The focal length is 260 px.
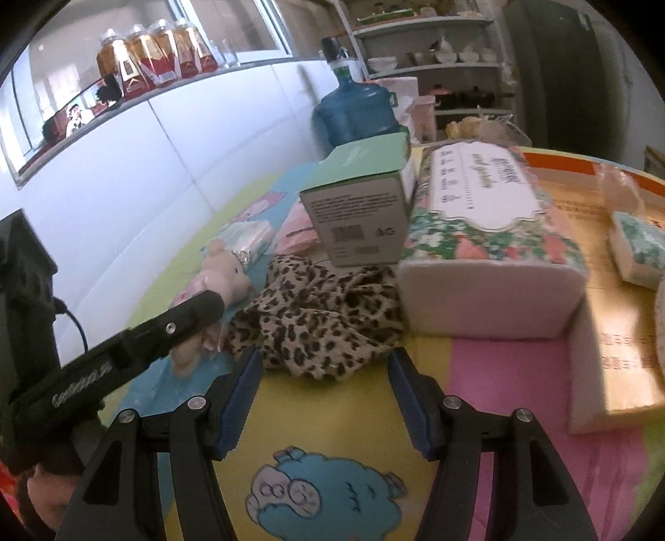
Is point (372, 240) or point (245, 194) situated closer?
point (372, 240)

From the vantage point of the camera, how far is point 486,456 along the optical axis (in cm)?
7.4

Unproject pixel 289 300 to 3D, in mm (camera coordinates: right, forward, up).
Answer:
(-22, 148, -9)

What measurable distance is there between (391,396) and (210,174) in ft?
1.553

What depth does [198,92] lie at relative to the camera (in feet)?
1.153

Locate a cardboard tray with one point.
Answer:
(615, 316)

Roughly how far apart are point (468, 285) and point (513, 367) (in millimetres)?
53

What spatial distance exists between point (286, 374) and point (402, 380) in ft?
0.239

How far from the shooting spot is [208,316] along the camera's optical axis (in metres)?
0.132

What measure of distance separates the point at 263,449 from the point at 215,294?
9.1 centimetres

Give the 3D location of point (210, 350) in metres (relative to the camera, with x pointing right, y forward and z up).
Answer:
(-0.070, 0.139, -0.039)

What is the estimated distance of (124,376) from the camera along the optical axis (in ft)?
0.233

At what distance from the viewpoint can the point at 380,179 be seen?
5.08 inches

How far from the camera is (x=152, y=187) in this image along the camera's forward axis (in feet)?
1.030

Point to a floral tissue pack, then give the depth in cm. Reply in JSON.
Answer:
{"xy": [486, 233], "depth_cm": 8.3}

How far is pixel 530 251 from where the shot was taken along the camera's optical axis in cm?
7.1

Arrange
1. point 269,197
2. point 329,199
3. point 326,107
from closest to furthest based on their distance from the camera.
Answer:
point 329,199
point 269,197
point 326,107

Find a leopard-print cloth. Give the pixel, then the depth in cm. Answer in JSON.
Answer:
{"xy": [316, 316], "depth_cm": 13.4}

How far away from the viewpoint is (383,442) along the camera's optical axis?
0.097 meters

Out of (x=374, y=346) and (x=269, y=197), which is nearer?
(x=374, y=346)
